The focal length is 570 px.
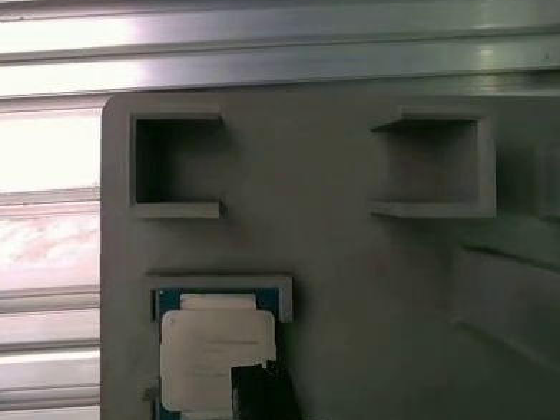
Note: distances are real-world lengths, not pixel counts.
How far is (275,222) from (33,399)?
0.123 meters

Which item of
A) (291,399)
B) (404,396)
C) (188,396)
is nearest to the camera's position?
(291,399)

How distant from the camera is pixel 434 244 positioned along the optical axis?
0.782 feet

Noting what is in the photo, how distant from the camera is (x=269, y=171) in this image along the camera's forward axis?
0.229m

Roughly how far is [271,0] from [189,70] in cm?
4.5

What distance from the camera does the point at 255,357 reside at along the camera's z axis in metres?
0.217

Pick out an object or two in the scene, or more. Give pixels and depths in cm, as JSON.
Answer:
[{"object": "fixture block", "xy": [373, 263], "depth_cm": 23.6}, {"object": "cpu", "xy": [209, 351], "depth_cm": 21.5}]

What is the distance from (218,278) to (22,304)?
84 mm

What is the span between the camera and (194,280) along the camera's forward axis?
0.217 metres

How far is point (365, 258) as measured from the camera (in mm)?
235

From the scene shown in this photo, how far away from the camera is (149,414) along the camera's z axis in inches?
8.89

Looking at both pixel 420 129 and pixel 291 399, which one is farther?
pixel 420 129

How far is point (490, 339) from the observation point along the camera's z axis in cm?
24.4

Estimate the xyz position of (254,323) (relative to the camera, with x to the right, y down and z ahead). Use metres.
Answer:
(-0.010, 0.042, 0.217)

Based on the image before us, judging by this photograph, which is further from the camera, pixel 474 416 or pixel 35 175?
pixel 474 416

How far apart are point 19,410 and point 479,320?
0.609ft

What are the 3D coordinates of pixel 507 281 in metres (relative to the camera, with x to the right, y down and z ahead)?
(0.076, 0.024, 0.201)

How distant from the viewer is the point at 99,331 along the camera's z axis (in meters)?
0.231
